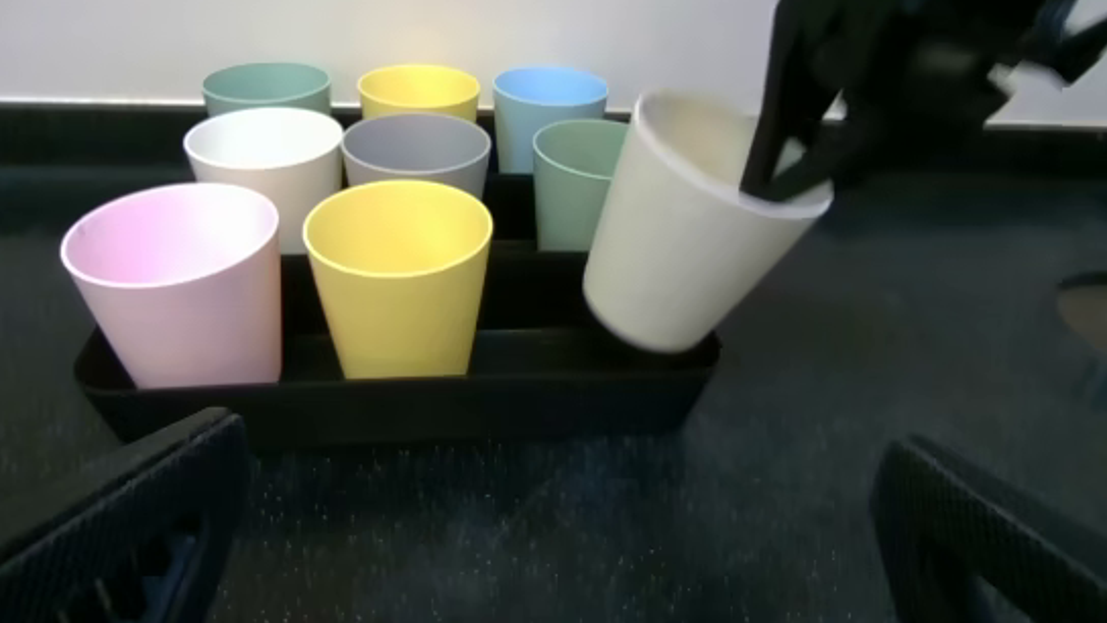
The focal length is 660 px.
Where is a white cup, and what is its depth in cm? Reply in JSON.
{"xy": [692, 216], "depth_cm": 22.1}
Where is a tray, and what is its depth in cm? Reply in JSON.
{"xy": [499, 400], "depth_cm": 26.4}
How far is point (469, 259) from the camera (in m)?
0.24
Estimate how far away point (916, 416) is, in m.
0.32
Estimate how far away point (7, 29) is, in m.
0.42
